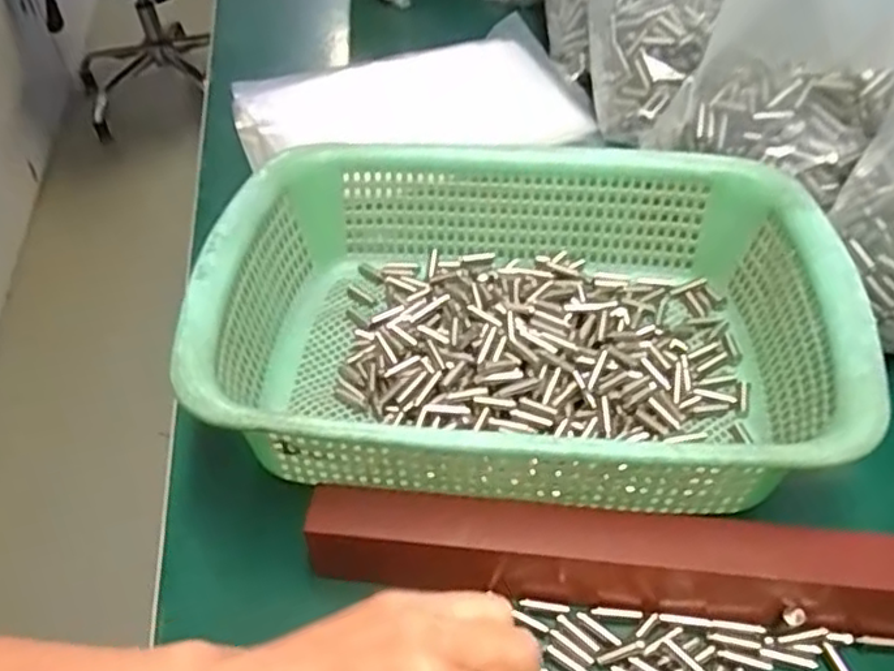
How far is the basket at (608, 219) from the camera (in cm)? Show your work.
Edges: (178, 318), (886, 359)
True size: about 35.2 cm
Size in the image = sqrt((886 - 178)^2 + (359 - 318)^2) = 709 px
Focal length: about 780 px
Distance = focal length * true size / size in the image = 780 * 35.2 / 709 = 38.7 cm
